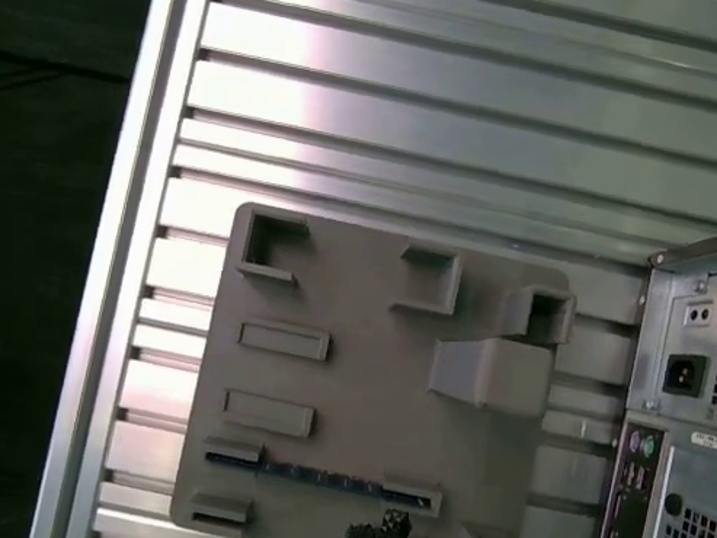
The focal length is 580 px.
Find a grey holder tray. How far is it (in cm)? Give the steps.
Pixel: (375, 374)
Opposite edges: (204, 361), (539, 435)
Size in the image = sqrt((539 - 204)^2 + (435 - 361)^2) = 343 px
Actual size ≈ 21.7 cm
Distance = focal length * actual size / size in the image = 580 * 21.7 / 343 = 36.7 cm
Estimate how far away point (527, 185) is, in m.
0.38
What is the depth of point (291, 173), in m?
0.37
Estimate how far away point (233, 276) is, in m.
0.36
